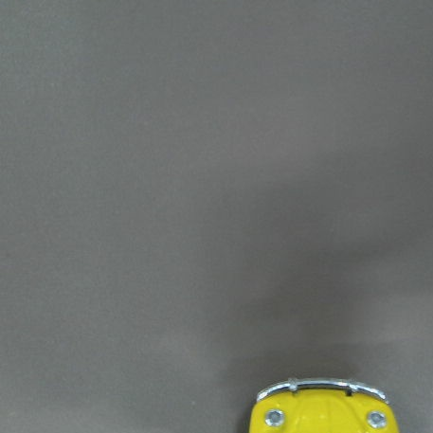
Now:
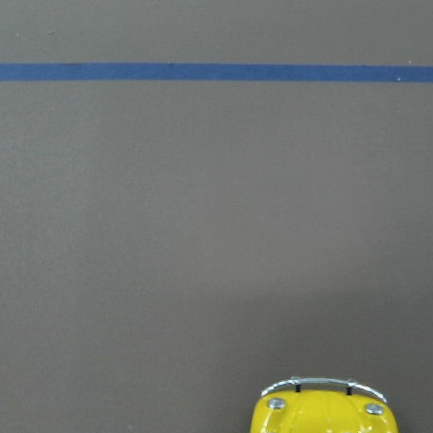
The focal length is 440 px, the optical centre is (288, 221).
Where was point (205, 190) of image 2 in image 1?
[234, 127]
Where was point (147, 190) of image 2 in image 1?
[162, 133]
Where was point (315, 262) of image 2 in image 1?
[373, 209]
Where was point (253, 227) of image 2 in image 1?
[298, 171]
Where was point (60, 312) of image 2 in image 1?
[91, 291]
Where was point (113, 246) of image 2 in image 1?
[135, 209]
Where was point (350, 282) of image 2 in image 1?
[414, 229]
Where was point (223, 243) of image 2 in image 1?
[264, 195]
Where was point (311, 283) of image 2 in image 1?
[370, 234]
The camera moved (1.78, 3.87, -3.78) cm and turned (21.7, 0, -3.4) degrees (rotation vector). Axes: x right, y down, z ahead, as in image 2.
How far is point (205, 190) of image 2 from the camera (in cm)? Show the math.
Match in image 1: (234, 127)
Lens distortion: small
With the camera's turn undone = (234, 127) rotated by (-21.7, 0, 3.4) degrees = (235, 293)
Disparity in y = 293 - 190 = 103 px
Pixels from centre = 293 - 221 = 72 px
Depth = (focal length * move down - pixels from centre * move ahead) / disparity = (440 * 3.87 - 72 * (-3.78)) / 103 = (1702.8 - (-272.16)) / 103 = 1974.96 / 103 = 19.2 cm
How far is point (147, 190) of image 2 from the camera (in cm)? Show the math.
Match in image 1: (162, 133)
Lens distortion: small
With the camera's turn undone = (162, 133) rotated by (-21.7, 0, 3.4) degrees = (163, 294)
Disparity in y = 294 - 190 = 104 px
Pixels from centre = 294 - 221 = 73 px
Depth = (focal length * move down - pixels from centre * move ahead) / disparity = (440 * 3.87 - 73 * (-3.78)) / 104 = (1702.8 - (-275.94)) / 104 = 1978.74 / 104 = 19.0 cm
